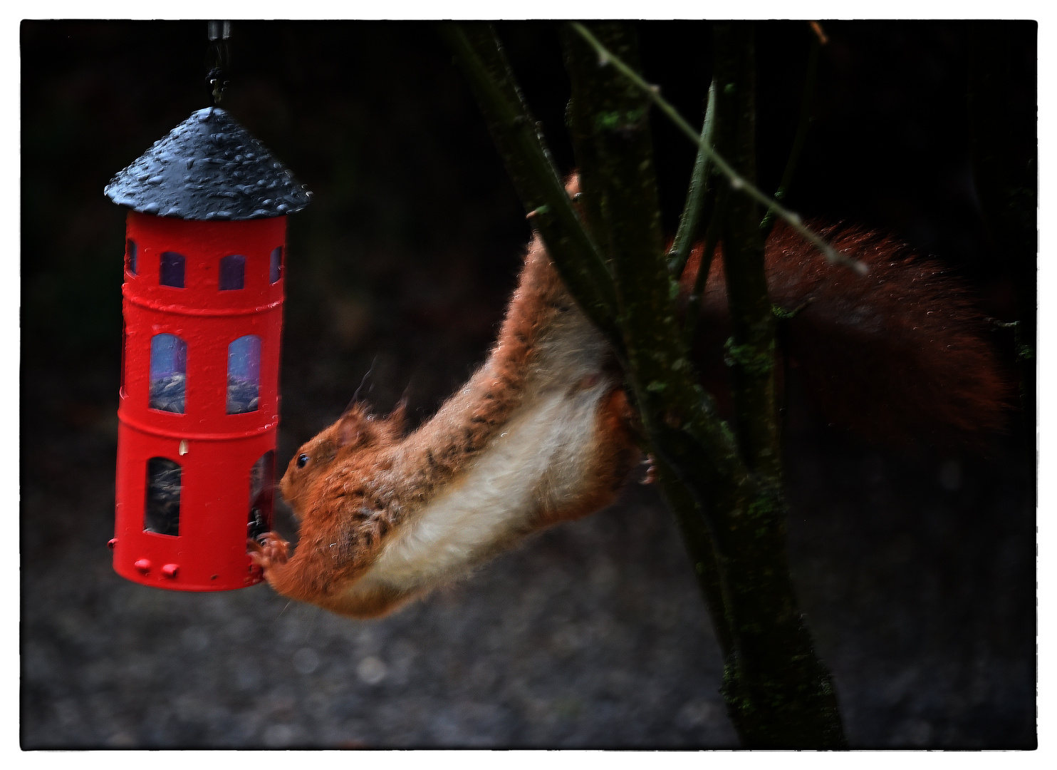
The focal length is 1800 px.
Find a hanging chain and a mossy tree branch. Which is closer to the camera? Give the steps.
Hanging chain: pixel (218, 57), depth ≈ 97.9 cm
Mossy tree branch: pixel (681, 405), depth ≈ 84.3 cm
Depths: 84.3 < 97.9
Answer: mossy tree branch
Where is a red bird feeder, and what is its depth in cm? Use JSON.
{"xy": [198, 352], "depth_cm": 100.5}
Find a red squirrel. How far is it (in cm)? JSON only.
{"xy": [582, 418], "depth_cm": 105.2}
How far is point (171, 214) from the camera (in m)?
0.96
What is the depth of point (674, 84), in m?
1.16
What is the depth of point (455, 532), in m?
1.07
